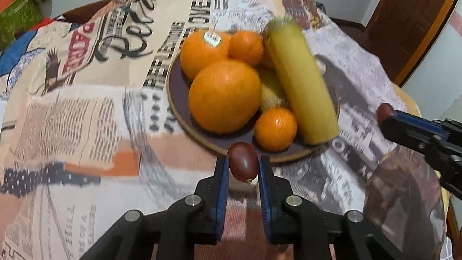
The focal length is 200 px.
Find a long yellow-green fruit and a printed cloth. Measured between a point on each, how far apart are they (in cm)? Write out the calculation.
Long yellow-green fruit: at (301, 84), depth ≈ 15.3 cm
Printed cloth: at (81, 113), depth ≈ 15.2 cm
Difference across the image ≈ 21.0 cm
Depth difference = 15.3 - 15.2 = 0.1 cm
Total distance = √(difference across the image² + depth difference²) = √(21.0² + 0.1²) = 21.0 cm
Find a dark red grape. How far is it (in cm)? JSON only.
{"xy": [243, 165], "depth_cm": 11.5}
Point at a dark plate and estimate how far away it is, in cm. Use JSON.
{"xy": [176, 97], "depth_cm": 18.2}
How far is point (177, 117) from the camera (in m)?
0.171
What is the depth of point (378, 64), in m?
0.342
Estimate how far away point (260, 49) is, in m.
0.161
